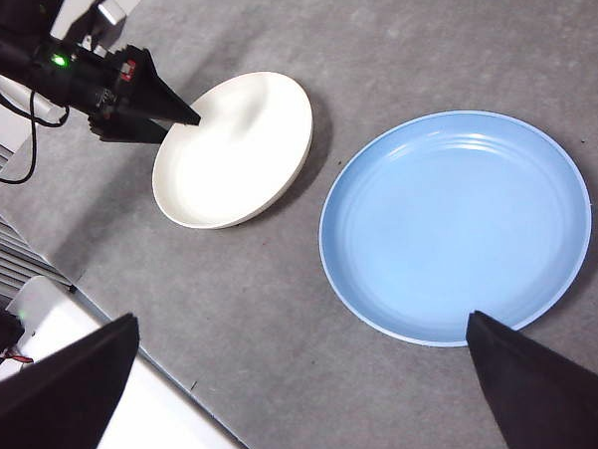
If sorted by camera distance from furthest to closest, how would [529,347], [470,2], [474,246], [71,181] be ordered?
[71,181] → [470,2] → [474,246] → [529,347]

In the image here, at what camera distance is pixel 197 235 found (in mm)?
479

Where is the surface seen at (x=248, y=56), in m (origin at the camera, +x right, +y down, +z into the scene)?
(-0.066, -0.219, 0.583)

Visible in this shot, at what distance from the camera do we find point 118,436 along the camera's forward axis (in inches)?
16.06

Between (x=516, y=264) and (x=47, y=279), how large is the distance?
51.6 cm

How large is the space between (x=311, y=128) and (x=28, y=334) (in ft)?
1.30

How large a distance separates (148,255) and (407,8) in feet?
1.30

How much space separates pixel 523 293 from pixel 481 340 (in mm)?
228

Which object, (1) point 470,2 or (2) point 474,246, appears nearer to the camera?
(2) point 474,246

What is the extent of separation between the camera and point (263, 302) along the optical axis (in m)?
0.41

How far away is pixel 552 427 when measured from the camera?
8.7 centimetres

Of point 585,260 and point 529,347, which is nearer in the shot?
point 529,347

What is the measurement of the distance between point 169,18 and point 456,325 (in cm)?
64.0

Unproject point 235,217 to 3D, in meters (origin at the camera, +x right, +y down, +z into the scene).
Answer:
(-0.063, -0.007, 0.440)

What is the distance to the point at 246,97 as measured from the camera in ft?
1.73

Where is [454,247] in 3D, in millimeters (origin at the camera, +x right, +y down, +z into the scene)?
(121, 18, 350)

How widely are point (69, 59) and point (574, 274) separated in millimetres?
432

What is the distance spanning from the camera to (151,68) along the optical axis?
1.431 feet

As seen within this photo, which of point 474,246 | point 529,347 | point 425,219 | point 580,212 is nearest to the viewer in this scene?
point 529,347

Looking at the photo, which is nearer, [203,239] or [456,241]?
[456,241]

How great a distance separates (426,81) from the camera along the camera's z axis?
0.44 m

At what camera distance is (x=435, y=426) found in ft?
1.01

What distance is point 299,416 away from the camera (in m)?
0.35
